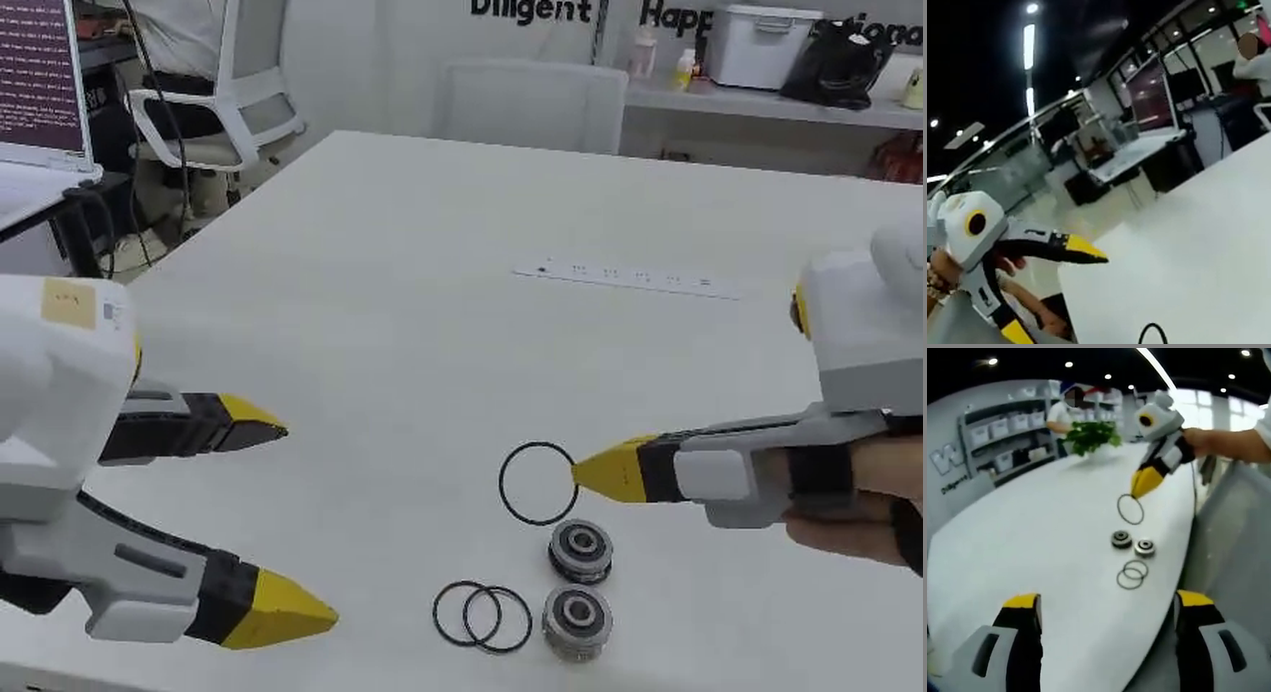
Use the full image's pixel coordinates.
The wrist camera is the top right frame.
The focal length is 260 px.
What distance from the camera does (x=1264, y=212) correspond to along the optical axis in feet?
1.153

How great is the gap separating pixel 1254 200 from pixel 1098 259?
0.316 m

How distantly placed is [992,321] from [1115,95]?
18.588 feet

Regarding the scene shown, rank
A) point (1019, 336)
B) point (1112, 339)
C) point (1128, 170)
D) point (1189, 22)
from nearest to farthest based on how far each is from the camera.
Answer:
point (1019, 336) → point (1112, 339) → point (1128, 170) → point (1189, 22)

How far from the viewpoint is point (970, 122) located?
4194 mm

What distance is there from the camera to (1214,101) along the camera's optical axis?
7.022 feet

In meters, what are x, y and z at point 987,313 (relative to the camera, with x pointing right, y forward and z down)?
(-0.119, 0.211, 0.125)

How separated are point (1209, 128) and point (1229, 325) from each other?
203.5 centimetres

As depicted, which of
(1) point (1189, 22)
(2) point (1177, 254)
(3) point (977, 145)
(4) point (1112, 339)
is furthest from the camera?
(3) point (977, 145)

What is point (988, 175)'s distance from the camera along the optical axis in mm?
5271

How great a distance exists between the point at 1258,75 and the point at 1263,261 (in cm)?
187.7

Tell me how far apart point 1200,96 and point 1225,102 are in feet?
2.560

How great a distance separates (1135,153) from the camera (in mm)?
771

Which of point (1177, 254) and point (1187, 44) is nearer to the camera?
point (1177, 254)

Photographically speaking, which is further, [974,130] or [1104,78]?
[1104,78]

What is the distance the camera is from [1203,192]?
0.542m

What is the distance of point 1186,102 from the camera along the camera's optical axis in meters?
2.611

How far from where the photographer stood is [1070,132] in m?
3.641

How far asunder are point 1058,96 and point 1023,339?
577.5cm

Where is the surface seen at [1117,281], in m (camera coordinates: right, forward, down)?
(0.027, 0.397, 0.178)

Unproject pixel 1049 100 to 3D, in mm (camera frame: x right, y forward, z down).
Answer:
(-1147, 5564, -1606)

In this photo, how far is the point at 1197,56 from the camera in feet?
11.828
